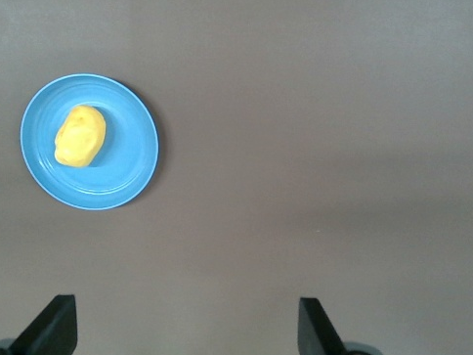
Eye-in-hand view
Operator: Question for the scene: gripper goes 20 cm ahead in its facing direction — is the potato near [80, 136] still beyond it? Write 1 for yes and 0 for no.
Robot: 1
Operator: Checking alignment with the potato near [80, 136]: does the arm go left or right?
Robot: Left.
